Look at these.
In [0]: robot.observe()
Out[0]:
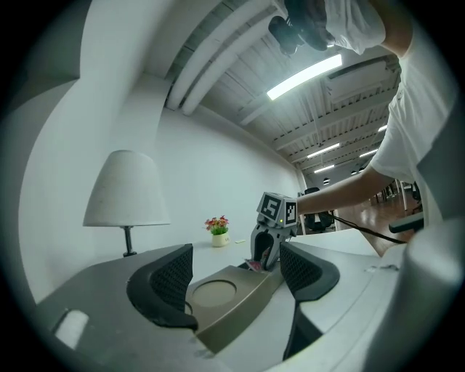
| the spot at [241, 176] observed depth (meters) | 1.78 |
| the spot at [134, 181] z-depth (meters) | 0.17 |
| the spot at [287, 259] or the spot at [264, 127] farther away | spot at [264, 127] |
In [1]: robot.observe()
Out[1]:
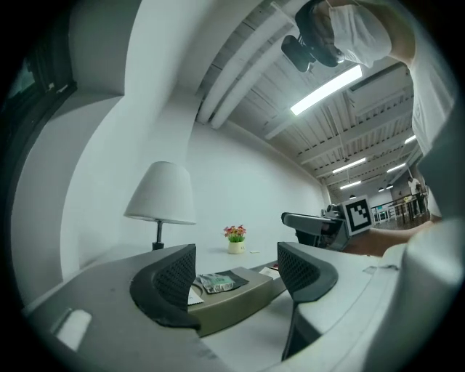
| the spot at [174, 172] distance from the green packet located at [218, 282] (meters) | 0.30 |
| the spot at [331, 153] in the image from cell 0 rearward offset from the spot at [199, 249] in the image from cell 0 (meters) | 2.63 |
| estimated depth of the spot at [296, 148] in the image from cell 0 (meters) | 3.41 |
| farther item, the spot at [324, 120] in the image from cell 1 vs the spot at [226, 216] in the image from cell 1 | spot at [324, 120] in the image from cell 1 |
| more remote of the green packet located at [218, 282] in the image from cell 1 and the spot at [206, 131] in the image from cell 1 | spot at [206, 131] in the image from cell 1 |
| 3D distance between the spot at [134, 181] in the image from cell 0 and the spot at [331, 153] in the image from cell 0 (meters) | 5.12 |
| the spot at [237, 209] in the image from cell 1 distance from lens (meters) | 1.40 |
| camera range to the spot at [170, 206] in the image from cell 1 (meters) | 0.23 |
